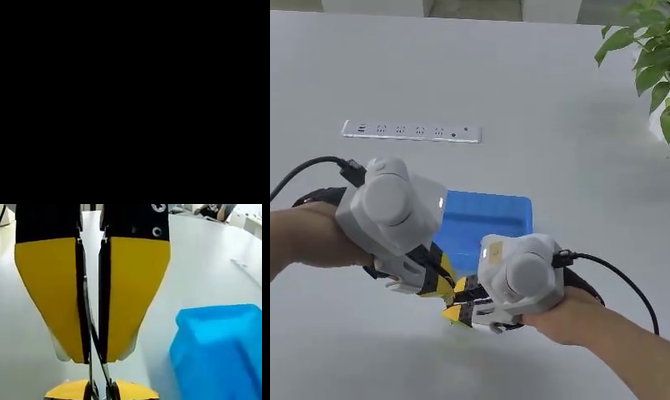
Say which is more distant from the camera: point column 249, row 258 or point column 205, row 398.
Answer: Point column 249, row 258
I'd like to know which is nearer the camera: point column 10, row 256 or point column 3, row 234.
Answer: Point column 10, row 256
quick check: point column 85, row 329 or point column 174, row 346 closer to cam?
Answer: Point column 85, row 329
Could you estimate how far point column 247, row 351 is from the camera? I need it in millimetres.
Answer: ~176 millimeters
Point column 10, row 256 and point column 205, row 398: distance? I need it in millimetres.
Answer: ~419 millimeters
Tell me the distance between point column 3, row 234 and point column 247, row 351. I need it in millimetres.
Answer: ~3831 millimeters
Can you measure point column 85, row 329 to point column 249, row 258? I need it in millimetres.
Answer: ~575 millimeters
